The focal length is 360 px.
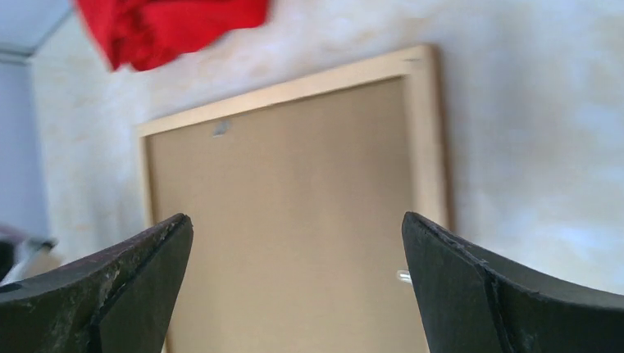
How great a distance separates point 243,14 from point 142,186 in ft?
0.83

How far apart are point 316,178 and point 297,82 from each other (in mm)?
76

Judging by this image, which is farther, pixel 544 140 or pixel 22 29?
pixel 22 29

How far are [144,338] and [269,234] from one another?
202mm

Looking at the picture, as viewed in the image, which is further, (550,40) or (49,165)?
(49,165)

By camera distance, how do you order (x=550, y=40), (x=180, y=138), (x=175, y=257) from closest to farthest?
(x=175, y=257), (x=550, y=40), (x=180, y=138)

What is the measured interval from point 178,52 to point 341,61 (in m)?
0.18

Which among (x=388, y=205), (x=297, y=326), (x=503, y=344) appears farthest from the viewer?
(x=297, y=326)

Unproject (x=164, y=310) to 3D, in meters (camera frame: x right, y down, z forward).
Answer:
(-0.050, 0.045, 0.119)

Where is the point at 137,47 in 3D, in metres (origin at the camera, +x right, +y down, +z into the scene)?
(-0.175, -0.129, 0.348)

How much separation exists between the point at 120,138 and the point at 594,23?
482 mm

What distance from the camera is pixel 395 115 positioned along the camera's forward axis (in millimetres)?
228

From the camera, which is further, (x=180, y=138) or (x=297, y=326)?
(x=180, y=138)

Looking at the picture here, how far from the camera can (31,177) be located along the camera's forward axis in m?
0.68

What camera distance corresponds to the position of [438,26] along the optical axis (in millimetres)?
211

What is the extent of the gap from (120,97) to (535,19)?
0.45 meters

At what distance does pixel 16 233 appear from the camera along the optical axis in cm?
65.5

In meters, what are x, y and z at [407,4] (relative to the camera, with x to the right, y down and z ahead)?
(0.060, -0.108, 0.221)

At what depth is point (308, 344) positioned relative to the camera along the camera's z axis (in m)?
0.29

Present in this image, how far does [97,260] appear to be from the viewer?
0.303 feet

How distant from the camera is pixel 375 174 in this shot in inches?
9.50

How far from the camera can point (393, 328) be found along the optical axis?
0.803ft

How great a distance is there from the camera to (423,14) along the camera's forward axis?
21.5cm
